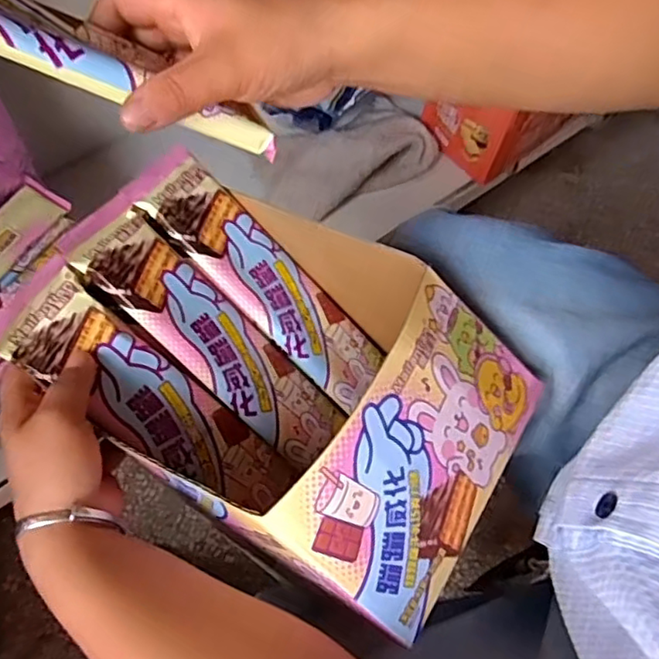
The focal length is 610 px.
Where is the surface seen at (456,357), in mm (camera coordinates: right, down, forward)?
(71, 16, 352)

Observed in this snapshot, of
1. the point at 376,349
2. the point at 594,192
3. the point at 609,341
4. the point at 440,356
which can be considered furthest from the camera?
the point at 594,192

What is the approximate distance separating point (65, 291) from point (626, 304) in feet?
1.159

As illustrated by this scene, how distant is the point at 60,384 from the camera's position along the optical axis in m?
0.315

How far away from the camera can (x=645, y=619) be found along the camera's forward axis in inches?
8.35

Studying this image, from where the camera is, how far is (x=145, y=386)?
36.2 cm

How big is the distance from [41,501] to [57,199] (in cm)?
44.8

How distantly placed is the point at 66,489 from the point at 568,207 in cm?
95.7

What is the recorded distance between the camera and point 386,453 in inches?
12.07

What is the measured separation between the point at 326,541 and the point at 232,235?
0.723 ft

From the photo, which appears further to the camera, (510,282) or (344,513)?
(510,282)

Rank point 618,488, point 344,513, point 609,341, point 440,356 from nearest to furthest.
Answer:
point 618,488 < point 344,513 < point 440,356 < point 609,341

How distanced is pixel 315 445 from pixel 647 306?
0.233 m

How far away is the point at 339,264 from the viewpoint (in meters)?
0.416

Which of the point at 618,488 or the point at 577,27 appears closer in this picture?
the point at 618,488

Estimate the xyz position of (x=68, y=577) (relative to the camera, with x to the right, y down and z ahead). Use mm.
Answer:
(-123, 117, 273)

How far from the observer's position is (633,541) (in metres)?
0.236

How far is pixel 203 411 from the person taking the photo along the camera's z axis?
0.379m

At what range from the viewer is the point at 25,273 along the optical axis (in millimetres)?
616

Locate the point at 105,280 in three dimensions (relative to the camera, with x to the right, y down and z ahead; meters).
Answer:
(-0.135, -0.029, 0.361)

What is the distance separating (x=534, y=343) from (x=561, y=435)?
0.071 m

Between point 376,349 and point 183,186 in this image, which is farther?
point 376,349

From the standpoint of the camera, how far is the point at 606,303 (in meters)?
0.414
